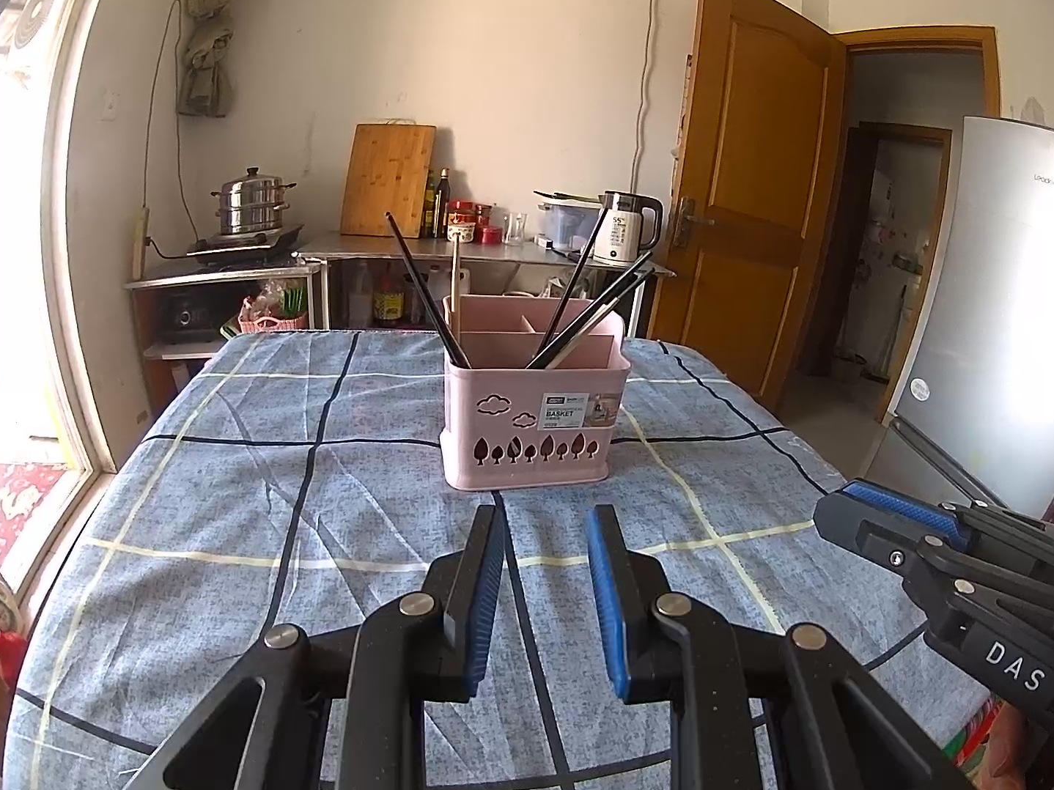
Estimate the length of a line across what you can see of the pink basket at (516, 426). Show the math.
True size ≈ 14.4 cm
Edges: (445, 390), (621, 401)
Apparent size = sqrt((621 - 445)^2 + (401 - 390)^2) = 176 px
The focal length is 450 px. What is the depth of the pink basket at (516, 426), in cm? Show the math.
Depth = focal length * true size / apparent size = 450 * 14.4 / 176 = 36.8 cm
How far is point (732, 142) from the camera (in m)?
1.339
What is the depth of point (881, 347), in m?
3.177
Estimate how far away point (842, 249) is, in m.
2.601
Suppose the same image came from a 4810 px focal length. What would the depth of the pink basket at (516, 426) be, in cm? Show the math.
Depth = focal length * true size / apparent size = 4810 * 14.4 / 176 = 393.5 cm
